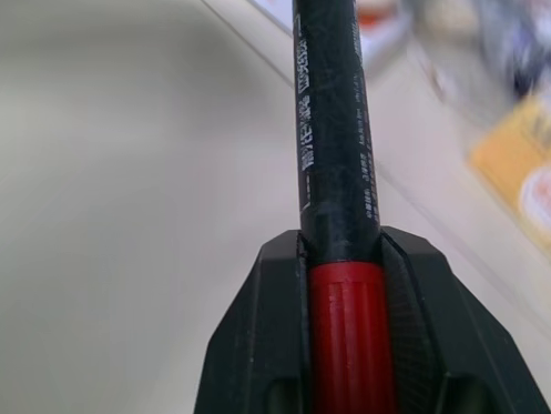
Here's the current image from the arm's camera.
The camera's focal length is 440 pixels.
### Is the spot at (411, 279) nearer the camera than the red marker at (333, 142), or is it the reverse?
The spot at (411, 279)

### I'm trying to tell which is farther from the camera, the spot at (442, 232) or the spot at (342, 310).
The spot at (442, 232)

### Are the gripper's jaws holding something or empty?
Holding something

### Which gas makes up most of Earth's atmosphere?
Nitrogen

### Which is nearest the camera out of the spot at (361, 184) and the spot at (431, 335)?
The spot at (431, 335)

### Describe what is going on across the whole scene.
A dark gripper is holding a black and red marker with white printing over a pale surface. In the blurry background at the upper right there are several out-of-focus items, including something yellow-orange with a pale round patch.

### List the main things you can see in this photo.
Marker, gripper jaws, pale surface, blurry background items

